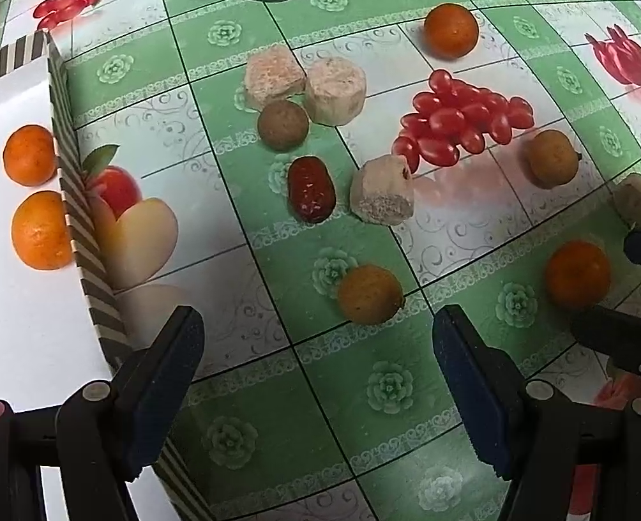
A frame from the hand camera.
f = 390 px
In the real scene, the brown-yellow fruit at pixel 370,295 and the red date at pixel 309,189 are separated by 4.9 centimeters, point to point.
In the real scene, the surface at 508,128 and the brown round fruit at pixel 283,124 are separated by 12.1 centimeters, point to point.
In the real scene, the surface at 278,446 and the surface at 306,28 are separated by 21.2 centimeters, point to point.
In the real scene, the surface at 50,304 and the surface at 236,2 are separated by 19.9 centimeters, point to point.
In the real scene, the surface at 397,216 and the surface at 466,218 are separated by 3.7 centimeters, point to point.
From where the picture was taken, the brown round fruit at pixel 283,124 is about 16.0 centimeters away.
